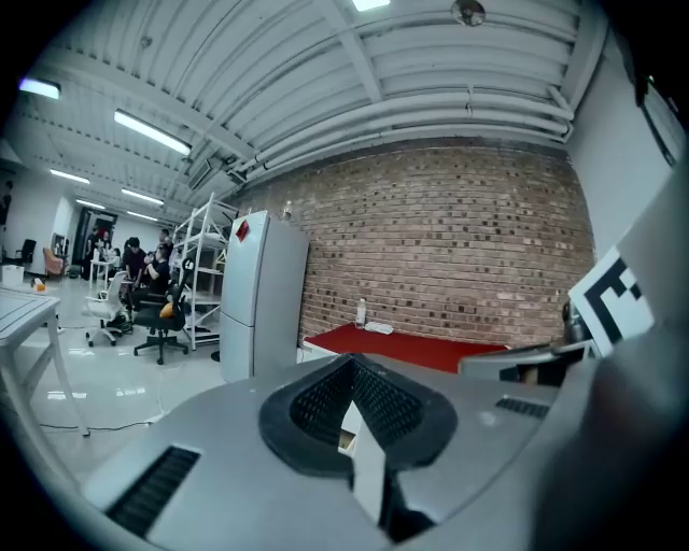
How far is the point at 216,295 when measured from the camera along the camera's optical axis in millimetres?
2303

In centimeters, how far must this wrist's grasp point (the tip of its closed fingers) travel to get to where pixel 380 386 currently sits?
3.5

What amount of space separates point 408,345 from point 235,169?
2995mm

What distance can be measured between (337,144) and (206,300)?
242.3 centimetres

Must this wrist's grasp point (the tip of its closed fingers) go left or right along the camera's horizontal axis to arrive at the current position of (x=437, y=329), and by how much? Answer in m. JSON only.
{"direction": "right", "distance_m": 0.639}

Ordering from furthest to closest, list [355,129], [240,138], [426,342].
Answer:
[240,138]
[355,129]
[426,342]

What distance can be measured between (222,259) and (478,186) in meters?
2.635

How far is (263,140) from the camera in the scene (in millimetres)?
1740

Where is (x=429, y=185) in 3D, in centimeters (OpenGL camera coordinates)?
(67.9, 73.3, -117.2)

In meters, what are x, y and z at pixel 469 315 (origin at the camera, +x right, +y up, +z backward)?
(0.857, -0.293, -0.963)

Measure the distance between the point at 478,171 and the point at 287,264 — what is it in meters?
1.784

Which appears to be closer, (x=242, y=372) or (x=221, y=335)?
(x=242, y=372)

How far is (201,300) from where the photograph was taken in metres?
1.624

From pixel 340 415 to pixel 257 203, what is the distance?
2.714 metres

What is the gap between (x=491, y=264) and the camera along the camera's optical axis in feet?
3.055

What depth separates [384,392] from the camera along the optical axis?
74mm

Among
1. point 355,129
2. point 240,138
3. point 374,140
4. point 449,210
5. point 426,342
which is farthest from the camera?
point 240,138

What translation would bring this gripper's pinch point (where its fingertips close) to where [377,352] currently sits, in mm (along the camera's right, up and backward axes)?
(142, -335, -643)

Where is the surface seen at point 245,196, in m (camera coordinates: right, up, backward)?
(-1.724, 1.329, -2.377)

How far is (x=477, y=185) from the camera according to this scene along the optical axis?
1001 millimetres

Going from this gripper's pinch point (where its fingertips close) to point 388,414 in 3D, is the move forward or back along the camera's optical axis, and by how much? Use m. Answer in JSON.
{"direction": "back", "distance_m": 0.040}

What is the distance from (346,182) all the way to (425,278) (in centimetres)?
119.0

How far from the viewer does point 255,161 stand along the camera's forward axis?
168.7cm

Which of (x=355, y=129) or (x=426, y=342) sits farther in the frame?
(x=355, y=129)

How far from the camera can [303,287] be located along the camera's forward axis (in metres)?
1.589

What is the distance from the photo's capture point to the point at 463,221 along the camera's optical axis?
3.416 ft

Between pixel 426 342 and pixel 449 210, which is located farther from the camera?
pixel 449 210
